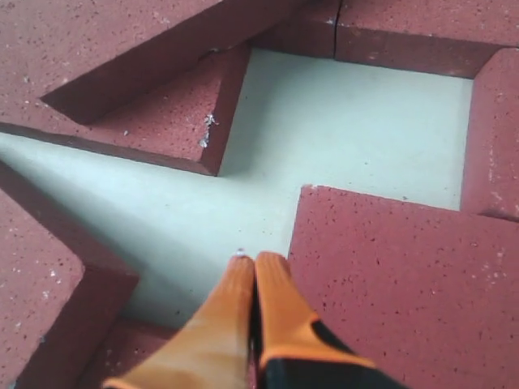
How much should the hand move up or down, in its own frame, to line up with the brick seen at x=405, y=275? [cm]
down 7.1 centimeters
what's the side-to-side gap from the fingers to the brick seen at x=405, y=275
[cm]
right 9.3 centimeters
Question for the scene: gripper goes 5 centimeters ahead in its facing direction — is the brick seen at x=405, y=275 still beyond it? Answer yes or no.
yes
